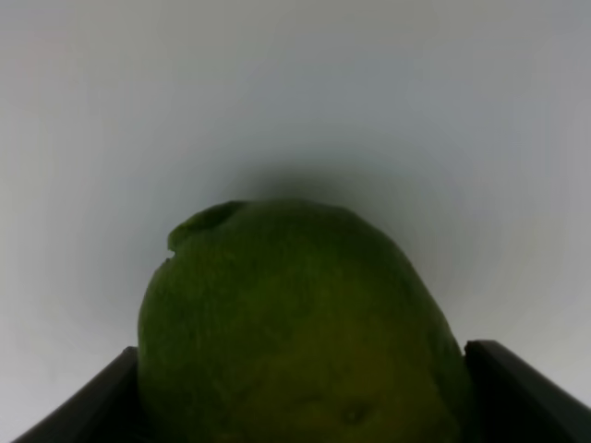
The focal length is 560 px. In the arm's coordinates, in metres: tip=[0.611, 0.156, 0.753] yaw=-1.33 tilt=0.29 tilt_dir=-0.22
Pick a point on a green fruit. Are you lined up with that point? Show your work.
Green fruit: pixel (300, 323)
Where the gripper would land: (315, 360)
Offset right in the image ≈ -0.009 m
Offset up in the image ≈ 0.020 m
Image right, in the arm's axes = (cos(yaw), sin(yaw)) = (cos(-1.33), sin(-1.33)) = (0.238, -0.971)
Image up, in the arm's axes = (-sin(yaw), cos(yaw)) = (0.971, 0.238)
Move = offset right × image right + offset up × image up = -0.009 × (0.238, -0.971) + 0.020 × (0.971, 0.238) = (0.017, 0.013) m
Goal = tip + move = (0.611, 0.156) + (0.017, 0.013) = (0.628, 0.169) m
Distance to move = √(0.017² + 0.013²) = 0.021 m
Lined up (within 0.02 m)? 0.021 ≥ 0.02, so no
